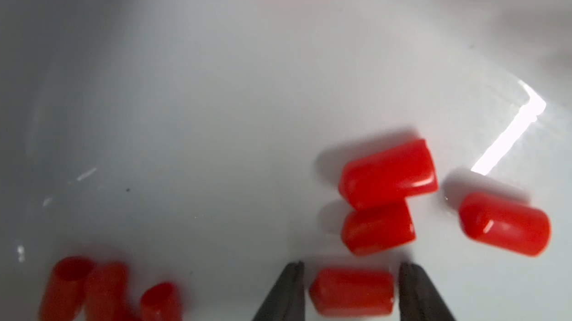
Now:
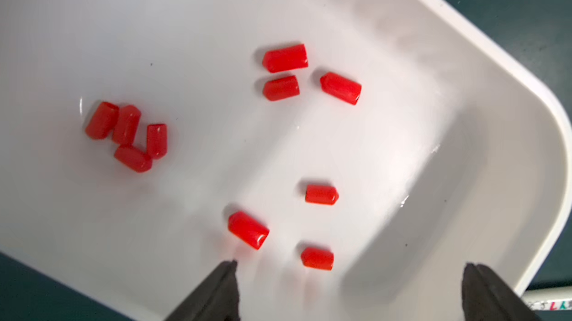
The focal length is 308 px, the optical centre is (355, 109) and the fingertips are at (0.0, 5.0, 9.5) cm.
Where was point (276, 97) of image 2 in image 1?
[371, 249]
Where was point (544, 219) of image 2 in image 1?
out of view
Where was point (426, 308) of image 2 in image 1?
out of view
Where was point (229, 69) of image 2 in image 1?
[271, 194]
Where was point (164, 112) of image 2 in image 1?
[167, 266]
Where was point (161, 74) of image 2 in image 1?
[146, 208]
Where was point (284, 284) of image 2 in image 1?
out of view
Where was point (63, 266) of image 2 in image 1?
out of view
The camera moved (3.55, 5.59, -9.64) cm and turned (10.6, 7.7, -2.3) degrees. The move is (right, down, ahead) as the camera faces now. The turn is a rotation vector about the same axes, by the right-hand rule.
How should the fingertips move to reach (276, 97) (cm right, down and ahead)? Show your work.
Same point in image 1: (371, 249)
Lens distortion: small
Corrected for the turn = (371, 249) rotated by (-10.6, -7.7, 2.3) degrees = (321, 325)
Parallax in y = 325 - 97 = 228 px
Pixels from centre = 325 - 109 = 216 px
Depth = (focal length * move down - pixels from centre * move ahead) / parallax = (308 * 5.59 - 216 * (-9.64)) / 228 = (1721.72 - (-2082.24)) / 228 = 3803.96 / 228 = 16.7 cm
Right of the camera = (x - centre x) * depth / focal length = (276 - 355) * 16.7 / 308 = -4.3 cm
Down from the camera = (y - centre y) * depth / focal length = (97 - 109) * 16.7 / 308 = -0.7 cm
From the fingertips = (right, down, depth) - fingertips = (-4.3, -0.7, 16.7) - (0.0, 5.0, 9.5) = (-4.3, -5.7, 7.2) cm
Between the fingers? no
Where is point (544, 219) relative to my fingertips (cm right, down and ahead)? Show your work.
Same point in image 1: out of view, so can't triangulate
Depth ≈ 15.5 cm
Right of the camera ≈ 9.5 cm
Down from the camera ≈ 5.2 cm
From the fingertips = (right, down, depth) - fingertips = (9.5, 5.2, 15.5) - (0.0, 5.0, 9.5) = (9.5, 0.2, 6.0) cm
Between the fingers? no
